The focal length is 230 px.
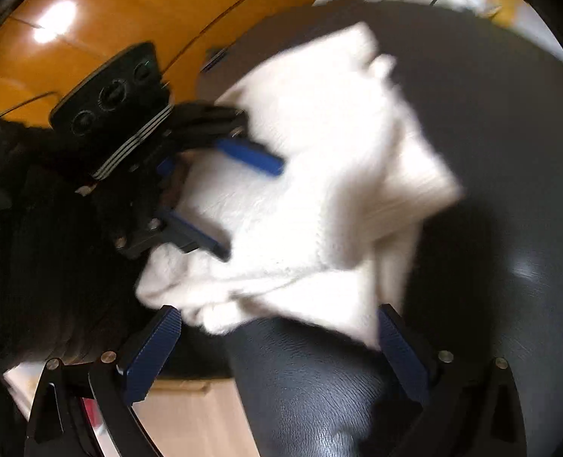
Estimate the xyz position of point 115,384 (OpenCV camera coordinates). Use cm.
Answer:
(-5.4, 5.0, 4.9)

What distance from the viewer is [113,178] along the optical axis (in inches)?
4.77

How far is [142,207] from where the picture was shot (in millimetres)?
123

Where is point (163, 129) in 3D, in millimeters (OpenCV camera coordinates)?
(-77, -67, 131)

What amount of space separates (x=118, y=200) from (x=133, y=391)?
0.368ft

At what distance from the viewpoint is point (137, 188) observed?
0.406ft

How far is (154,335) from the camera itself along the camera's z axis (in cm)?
7.9

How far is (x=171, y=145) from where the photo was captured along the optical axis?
0.434 feet

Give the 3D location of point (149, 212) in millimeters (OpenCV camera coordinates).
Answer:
(-78, -11, 124)

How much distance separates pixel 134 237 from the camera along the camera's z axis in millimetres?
123

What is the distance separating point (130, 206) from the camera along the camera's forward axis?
122 millimetres

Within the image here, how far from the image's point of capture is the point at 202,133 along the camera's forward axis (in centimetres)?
13.2

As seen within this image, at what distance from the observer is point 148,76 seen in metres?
0.097
